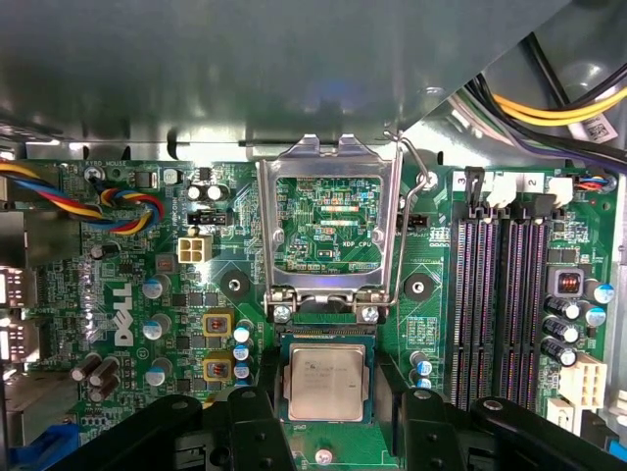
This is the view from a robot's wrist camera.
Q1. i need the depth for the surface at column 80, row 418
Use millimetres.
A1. 163

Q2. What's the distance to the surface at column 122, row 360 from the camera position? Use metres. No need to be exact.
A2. 0.16

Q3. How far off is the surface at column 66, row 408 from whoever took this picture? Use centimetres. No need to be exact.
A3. 15

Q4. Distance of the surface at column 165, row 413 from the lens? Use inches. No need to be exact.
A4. 4

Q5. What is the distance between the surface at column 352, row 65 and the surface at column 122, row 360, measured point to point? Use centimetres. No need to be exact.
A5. 15

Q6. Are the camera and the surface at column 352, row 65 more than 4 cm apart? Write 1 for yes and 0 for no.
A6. 1

